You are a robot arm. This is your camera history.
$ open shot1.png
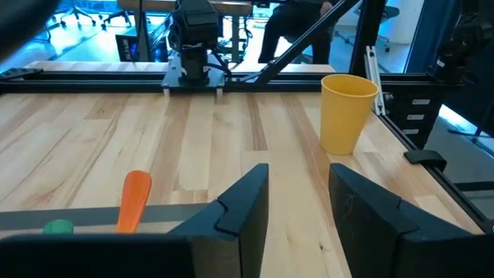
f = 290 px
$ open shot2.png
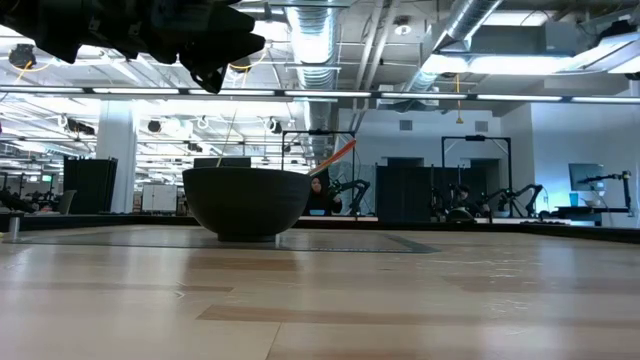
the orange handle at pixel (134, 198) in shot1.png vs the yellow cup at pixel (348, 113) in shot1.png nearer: The orange handle.
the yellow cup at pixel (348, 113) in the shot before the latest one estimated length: 0.123 m.
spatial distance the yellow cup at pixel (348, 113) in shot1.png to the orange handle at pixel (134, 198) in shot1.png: 0.288 m.
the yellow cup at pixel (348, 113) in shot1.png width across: 0.069 m.
